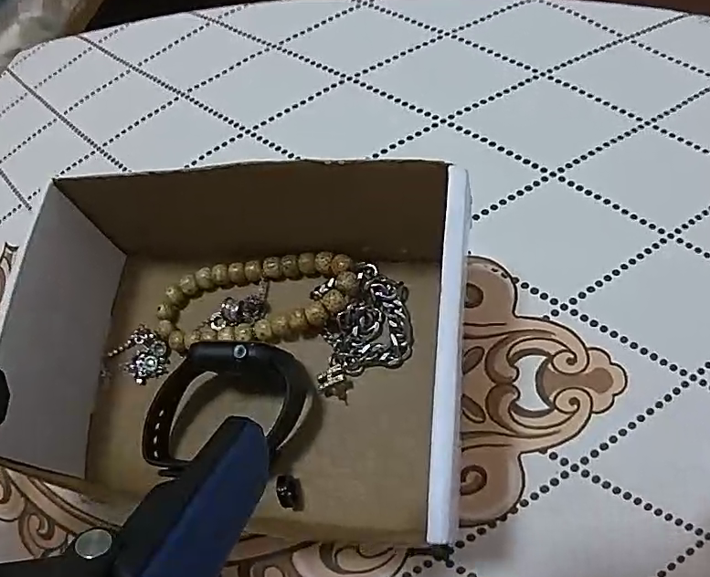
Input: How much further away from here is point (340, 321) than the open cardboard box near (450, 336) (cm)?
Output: 7.6 centimeters more distance.
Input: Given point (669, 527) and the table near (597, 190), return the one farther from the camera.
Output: It's the table near (597, 190).
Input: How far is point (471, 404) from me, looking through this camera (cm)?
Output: Somewhere near 21.1 centimeters.
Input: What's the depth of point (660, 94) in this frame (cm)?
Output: 25.1 centimeters or so.
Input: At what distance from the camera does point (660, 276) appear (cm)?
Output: Somewhere near 21.4 centimeters.
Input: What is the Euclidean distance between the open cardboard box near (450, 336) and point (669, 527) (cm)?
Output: Around 12.0 centimeters, point to point.
